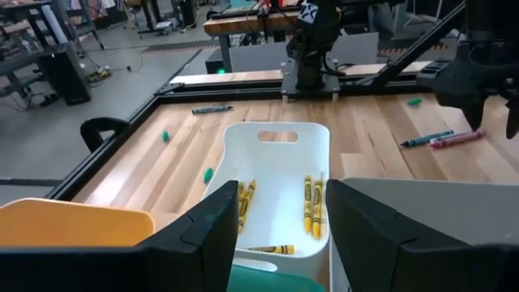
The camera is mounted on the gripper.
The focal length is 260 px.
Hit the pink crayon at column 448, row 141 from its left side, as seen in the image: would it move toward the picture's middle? no
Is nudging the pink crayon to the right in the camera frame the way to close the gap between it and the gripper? no
